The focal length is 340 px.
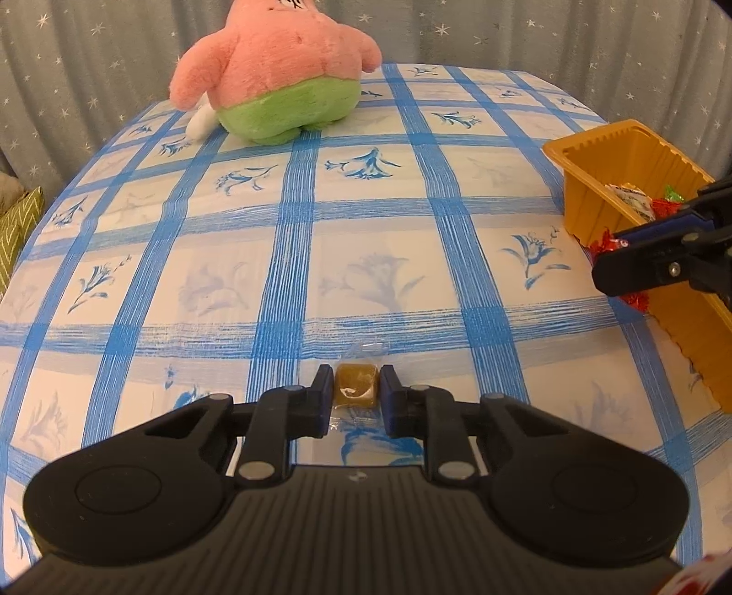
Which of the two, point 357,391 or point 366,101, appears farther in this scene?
point 366,101

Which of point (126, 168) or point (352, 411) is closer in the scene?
point (352, 411)

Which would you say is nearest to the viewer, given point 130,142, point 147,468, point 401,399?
point 147,468

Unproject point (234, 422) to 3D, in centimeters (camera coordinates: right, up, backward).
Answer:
(-3.4, -3.7, -8.6)

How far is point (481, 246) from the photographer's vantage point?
0.751 ft

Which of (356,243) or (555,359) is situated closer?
(555,359)

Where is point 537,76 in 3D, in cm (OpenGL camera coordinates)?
(39.2, 46.3, -55.8)

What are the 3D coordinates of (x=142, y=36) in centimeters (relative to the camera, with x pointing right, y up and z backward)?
(-43.0, 50.8, -43.8)

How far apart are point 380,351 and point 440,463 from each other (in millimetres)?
122

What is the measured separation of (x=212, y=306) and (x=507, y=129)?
362 millimetres

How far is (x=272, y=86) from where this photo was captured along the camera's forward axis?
25.9cm

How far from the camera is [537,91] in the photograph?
0.45 metres

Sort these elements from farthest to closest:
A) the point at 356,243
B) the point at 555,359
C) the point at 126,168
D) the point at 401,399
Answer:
1. the point at 126,168
2. the point at 356,243
3. the point at 555,359
4. the point at 401,399

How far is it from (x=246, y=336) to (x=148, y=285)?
100 millimetres

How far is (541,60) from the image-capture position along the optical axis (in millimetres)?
527

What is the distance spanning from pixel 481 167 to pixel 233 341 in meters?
0.26

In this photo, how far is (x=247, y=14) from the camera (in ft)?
0.76

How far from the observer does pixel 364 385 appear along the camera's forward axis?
0.14 meters

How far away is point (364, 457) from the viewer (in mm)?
149

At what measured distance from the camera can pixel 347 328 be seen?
0.638 feet

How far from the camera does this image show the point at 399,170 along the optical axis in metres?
0.29

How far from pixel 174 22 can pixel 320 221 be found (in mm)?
584

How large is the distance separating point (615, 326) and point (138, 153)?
21.62 inches
